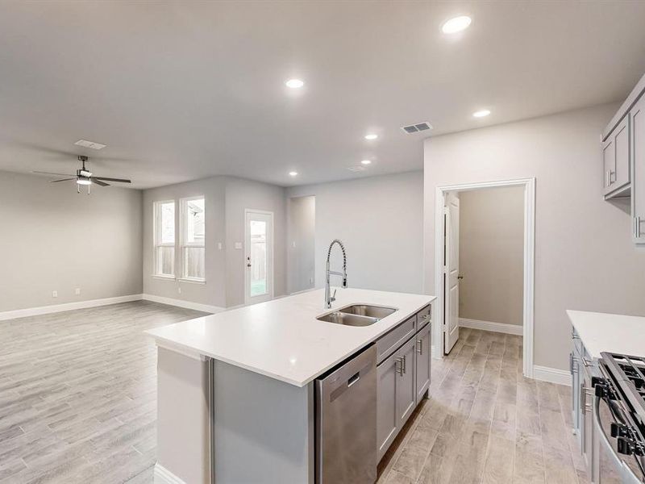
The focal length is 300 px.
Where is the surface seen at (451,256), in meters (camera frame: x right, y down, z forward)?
(1.69, 0.19, 3.90)

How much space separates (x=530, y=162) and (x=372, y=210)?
128 inches

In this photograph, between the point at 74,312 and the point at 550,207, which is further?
the point at 74,312

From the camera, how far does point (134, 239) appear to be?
766cm

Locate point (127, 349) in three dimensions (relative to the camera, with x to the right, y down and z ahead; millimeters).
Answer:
(-2621, 1454, 4154)

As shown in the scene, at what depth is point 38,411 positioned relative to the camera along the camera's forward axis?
266 cm

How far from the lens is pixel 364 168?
5530mm

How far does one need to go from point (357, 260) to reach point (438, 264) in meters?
2.74

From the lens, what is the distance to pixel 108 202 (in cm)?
715

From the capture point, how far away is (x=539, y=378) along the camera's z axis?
10.1ft

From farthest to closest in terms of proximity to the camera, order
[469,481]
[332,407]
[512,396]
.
1. [512,396]
2. [469,481]
3. [332,407]

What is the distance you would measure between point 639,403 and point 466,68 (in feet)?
7.31

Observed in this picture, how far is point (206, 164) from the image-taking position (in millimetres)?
5182

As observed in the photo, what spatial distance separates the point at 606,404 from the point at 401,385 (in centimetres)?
116

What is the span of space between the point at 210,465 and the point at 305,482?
2.11 feet

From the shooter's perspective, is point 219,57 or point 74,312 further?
point 74,312

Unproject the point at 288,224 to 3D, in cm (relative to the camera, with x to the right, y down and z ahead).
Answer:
(-84, -43, 757)

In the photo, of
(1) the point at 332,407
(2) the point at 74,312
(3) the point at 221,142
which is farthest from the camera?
(2) the point at 74,312

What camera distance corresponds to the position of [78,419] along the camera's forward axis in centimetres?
255

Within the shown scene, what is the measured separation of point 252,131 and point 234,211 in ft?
9.50

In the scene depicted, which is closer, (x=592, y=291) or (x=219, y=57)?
(x=219, y=57)

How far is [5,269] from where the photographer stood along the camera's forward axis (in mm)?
5747

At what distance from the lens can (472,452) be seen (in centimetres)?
205
